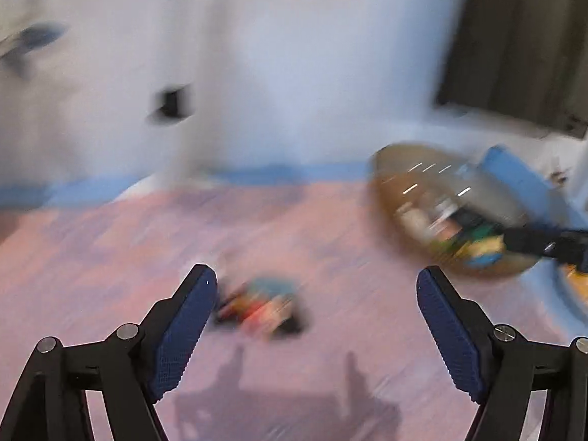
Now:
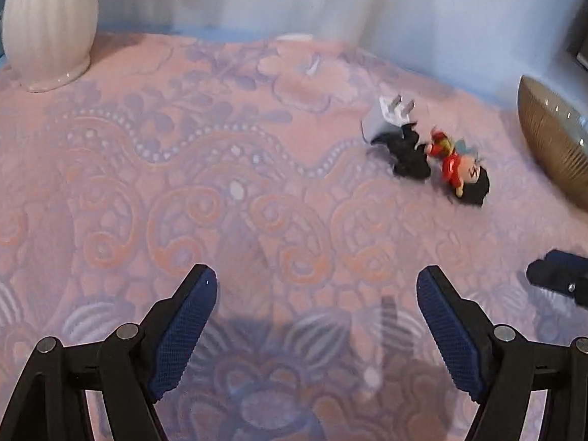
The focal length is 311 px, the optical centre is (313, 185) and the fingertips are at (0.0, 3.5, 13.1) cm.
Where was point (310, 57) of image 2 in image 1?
[143, 218]
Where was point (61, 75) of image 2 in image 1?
out of view
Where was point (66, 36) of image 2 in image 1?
out of view
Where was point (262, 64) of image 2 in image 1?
[103, 239]
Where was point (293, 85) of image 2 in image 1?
[128, 255]
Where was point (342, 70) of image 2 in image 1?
[167, 227]
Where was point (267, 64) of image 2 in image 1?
[107, 238]
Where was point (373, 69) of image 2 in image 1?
[202, 209]
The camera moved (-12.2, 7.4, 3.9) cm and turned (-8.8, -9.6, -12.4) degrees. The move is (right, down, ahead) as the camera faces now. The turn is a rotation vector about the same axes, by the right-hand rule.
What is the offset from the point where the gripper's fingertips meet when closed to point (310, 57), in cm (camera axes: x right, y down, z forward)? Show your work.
In image 1: (143, 218)
Lens distortion: too large to triangulate
Depth ≈ 27.4 cm
Right of the camera ≈ -0.2 cm
Down from the camera ≈ -11.9 cm
From the fingertips = (right, down, depth) - fingertips = (-0.2, -11.9, 27.4) - (0.0, 3.5, 13.1) = (-0.2, -15.4, 14.3) cm
Is that point where the fingertips would close? no
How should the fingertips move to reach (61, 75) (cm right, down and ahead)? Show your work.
In image 1: out of view, so can't triangulate
Depth ≈ 17.8 cm
Right of the camera ≈ -20.5 cm
Down from the camera ≈ -9.0 cm
From the fingertips = (right, down, depth) - fingertips = (-20.5, -9.0, 17.8) - (0.0, 3.5, 13.1) = (-20.5, -12.5, 4.7) cm
Is that point where the fingertips would close? no
